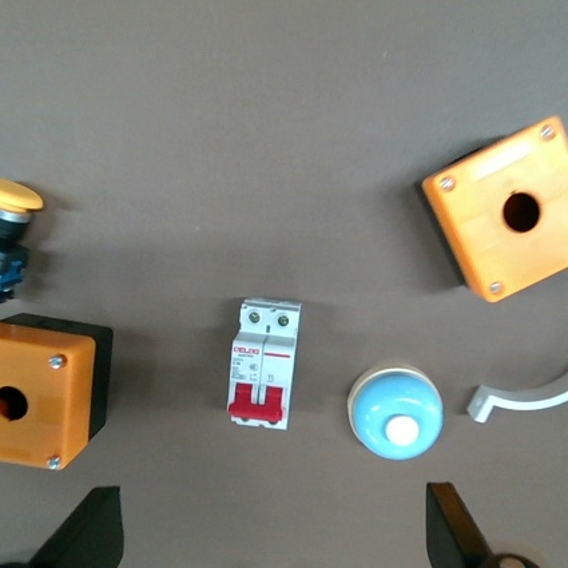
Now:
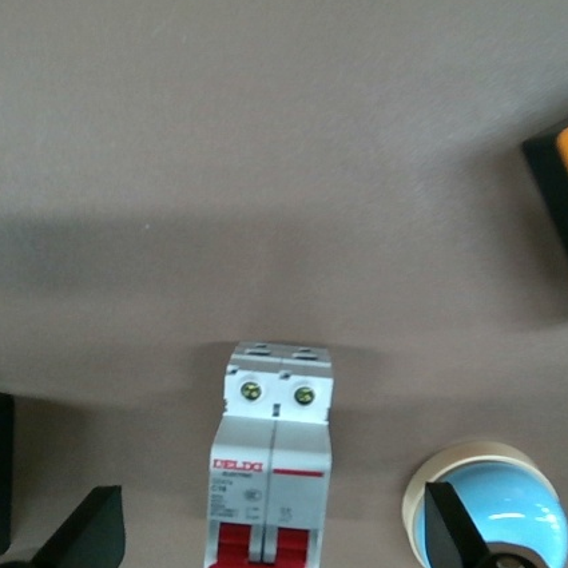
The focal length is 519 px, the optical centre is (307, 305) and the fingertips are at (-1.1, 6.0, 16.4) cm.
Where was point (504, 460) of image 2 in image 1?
[407, 372]
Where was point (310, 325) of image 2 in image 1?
[291, 288]
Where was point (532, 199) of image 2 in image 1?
[421, 215]
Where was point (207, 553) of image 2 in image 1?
[230, 397]
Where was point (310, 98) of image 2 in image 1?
[292, 156]
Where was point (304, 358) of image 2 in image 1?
[285, 303]
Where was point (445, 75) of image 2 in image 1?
[370, 143]
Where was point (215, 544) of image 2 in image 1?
[234, 393]
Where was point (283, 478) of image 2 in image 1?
[269, 358]
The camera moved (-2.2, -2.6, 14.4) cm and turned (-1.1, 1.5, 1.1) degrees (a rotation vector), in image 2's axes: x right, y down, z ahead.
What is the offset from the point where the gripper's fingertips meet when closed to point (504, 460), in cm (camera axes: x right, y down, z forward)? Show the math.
Same point in image 1: (407, 372)
Lens distortion: small
With the camera's turn undone = (407, 372) rotated by (1.1, -1.5, -1.1) degrees = (394, 360)
Disparity in x = 394 − 504 = -110 px
Pixels from centre = 394 − 307 = 87 px
Depth = (focal length × move right − pixels from centre × move ahead) / disparity = (519 × (-2.2) − 87 × 14.4) / (-110) = (-1141.8 − 1252.8) / (-110) = -2394.6 / (-110) = 21.8 cm
Right of the camera = (x − centre x) × depth / focal length = (504 − 307) × 21.8 / 519 = 8.3 cm
Down from the camera = (y − centre y) × depth / focal length = (460 − 305) × 21.8 / 519 = 6.5 cm
From the fingertips = (right, down, depth) − fingertips = (8.3, 6.5, 21.8) − (-1.1, 6.0, 16.4) = (9.4, 0.5, 5.4) cm
Between the fingers? no
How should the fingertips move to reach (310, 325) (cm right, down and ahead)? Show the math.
Same point in image 1: (291, 288)
Lens distortion: small
With the camera's turn undone = (291, 288) rotated by (1.1, -1.5, -1.1) degrees = (277, 278)
Disparity in y = 278 − 325 = -47 px
Pixels from centre = 278 − 305 = -27 px
Depth = (focal length × move down − pixels from centre × move ahead) / disparity = (519 × (-2.6) − (-27) × 14.4) / (-47) = (-1349.4 − (-388.8)) / (-47) = -960.6 / (-47) = 20.4 cm
Right of the camera = (x − centre x) × depth / focal length = (310 − 307) × 20.4 / 519 = 0.1 cm
Down from the camera = (y − centre y) × depth / focal length = (325 − 305) × 20.4 / 519 = 0.8 cm
From the fingertips = (right, down, depth) − fingertips = (0.1, 0.8, 20.4) − (-1.1, 6.0, 16.4) = (1.2, -5.2, 4.0) cm
Between the fingers? no
